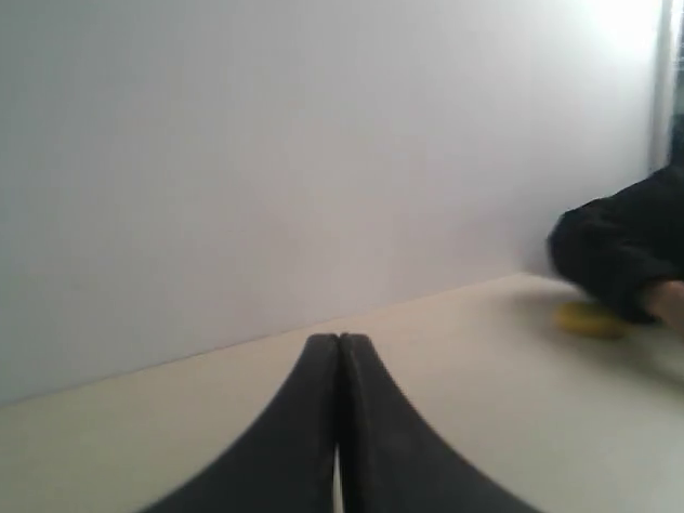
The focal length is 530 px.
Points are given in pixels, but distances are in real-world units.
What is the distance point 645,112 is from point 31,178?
1152 mm

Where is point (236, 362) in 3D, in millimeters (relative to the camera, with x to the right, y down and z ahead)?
(-142, 142, 727)

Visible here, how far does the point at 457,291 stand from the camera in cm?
97.3

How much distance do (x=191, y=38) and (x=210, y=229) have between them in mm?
244

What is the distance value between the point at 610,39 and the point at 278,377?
898 millimetres

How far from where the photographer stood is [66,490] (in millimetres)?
486

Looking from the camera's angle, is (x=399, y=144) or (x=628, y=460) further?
(x=399, y=144)

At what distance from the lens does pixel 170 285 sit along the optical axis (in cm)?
70.9

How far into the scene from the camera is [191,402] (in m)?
0.628

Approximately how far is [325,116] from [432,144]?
0.683 ft

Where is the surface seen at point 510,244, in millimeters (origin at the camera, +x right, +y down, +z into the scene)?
(326, -25, 1038)

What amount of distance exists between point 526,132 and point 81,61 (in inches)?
29.24

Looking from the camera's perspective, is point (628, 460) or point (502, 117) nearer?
point (628, 460)

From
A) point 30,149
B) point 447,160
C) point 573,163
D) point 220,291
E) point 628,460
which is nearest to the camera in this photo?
point 628,460

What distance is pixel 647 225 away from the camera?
2.404ft

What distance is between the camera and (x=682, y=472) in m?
0.479

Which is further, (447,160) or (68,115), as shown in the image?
(447,160)

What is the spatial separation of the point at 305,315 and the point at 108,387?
291 millimetres

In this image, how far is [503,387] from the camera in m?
0.630

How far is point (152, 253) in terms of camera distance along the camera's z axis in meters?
0.688

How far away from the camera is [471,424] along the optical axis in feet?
1.836

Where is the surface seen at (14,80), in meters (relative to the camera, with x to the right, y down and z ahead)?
(-0.350, -0.188, 0.565)

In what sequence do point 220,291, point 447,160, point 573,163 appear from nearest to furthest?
point 220,291
point 447,160
point 573,163
